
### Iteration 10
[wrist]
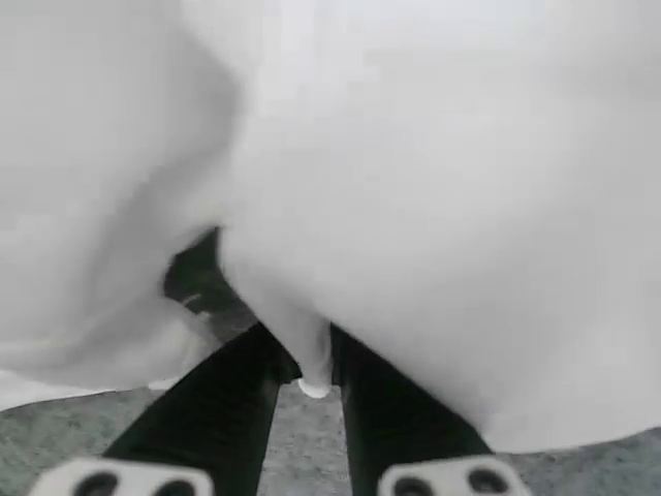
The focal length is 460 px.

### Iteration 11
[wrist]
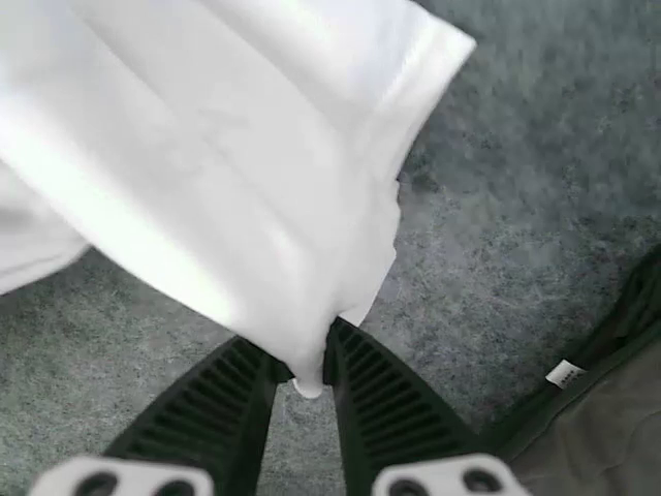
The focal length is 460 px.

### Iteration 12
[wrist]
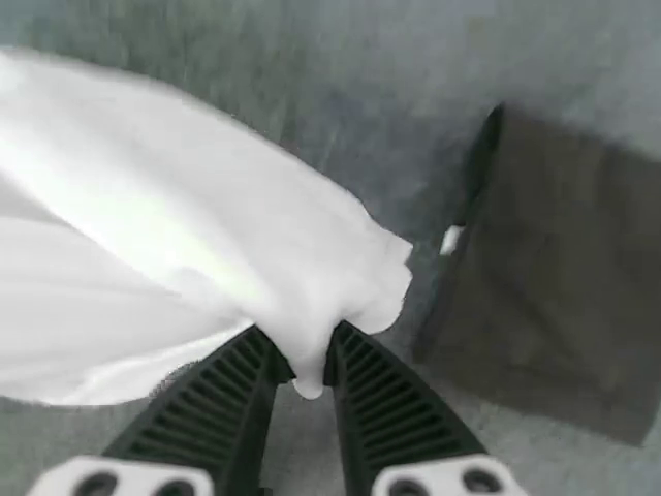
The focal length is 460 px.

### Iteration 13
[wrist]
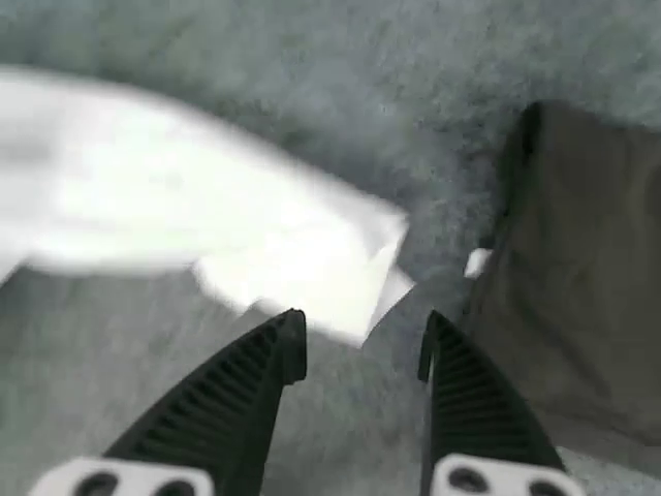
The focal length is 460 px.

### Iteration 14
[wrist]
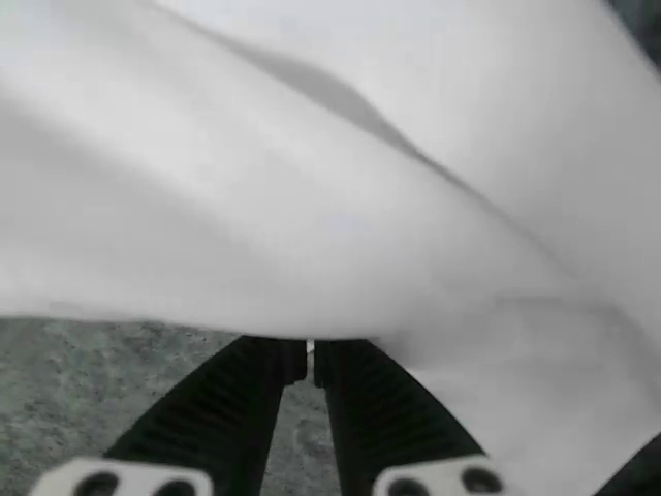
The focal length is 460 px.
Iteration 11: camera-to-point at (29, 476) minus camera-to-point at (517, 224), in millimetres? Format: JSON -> {"estimate_mm": 54}
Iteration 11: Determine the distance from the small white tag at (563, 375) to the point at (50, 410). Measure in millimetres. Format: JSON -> {"estimate_mm": 258}
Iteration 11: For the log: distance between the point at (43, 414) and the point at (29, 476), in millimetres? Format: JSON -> {"estimate_mm": 50}
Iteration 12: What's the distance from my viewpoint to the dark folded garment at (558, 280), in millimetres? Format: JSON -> {"estimate_mm": 273}
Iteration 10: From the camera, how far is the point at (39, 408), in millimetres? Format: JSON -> {"estimate_mm": 152}
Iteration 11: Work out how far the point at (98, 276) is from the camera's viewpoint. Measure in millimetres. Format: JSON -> {"estimate_mm": 213}
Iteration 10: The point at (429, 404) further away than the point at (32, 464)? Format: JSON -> {"estimate": false}
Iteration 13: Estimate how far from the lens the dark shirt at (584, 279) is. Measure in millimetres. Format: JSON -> {"estimate_mm": 236}
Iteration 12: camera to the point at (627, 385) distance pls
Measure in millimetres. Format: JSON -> {"estimate_mm": 279}
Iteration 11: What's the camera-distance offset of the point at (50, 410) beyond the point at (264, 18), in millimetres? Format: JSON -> {"estimate_mm": 80}
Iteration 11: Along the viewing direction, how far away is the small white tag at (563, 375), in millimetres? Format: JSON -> {"estimate_mm": 220}
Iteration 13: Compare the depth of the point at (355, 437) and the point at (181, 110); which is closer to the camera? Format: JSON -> {"estimate": "point at (181, 110)"}
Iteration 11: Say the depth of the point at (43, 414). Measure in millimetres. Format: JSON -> {"estimate_mm": 243}
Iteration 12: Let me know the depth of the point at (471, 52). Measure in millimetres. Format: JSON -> {"estimate_mm": 281}
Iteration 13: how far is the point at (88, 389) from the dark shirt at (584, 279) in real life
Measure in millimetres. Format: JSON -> {"estimate_mm": 269}
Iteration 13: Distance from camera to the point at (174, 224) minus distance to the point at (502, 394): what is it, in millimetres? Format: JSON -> {"estimate_mm": 143}
